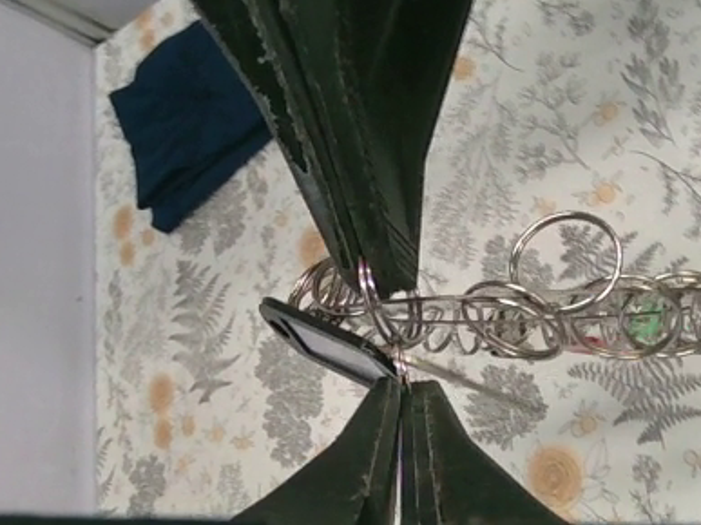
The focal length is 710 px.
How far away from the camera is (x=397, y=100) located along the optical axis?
0.149 meters

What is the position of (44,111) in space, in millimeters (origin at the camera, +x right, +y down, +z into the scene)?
(-365, -180, 891)

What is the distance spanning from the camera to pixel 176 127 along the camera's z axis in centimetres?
74.4

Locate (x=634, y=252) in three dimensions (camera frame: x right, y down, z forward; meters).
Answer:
(0.185, -0.007, 0.445)

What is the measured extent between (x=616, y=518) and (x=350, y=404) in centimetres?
22.9

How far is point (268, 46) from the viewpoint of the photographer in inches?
5.01

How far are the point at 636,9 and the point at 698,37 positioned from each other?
0.051 m

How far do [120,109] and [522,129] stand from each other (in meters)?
0.470

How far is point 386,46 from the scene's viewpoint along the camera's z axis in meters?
0.144

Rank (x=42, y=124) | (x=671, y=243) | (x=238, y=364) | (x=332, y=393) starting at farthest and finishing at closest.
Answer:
(x=42, y=124), (x=238, y=364), (x=332, y=393), (x=671, y=243)

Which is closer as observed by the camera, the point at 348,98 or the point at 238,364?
the point at 348,98

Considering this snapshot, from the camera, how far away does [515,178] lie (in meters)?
0.514

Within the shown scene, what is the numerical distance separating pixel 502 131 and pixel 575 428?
0.226 meters

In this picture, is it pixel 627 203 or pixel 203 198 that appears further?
pixel 203 198

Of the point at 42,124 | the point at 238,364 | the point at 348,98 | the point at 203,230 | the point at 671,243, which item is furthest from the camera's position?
the point at 42,124

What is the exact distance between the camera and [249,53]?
0.130 metres

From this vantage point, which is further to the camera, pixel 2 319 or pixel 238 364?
pixel 2 319

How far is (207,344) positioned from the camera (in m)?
0.695

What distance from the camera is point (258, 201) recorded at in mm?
689

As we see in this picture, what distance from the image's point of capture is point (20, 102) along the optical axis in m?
0.871

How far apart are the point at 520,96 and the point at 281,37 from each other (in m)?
0.432

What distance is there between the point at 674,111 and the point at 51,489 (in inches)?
27.37

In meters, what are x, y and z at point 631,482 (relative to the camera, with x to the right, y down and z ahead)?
(0.174, 0.137, 0.416)
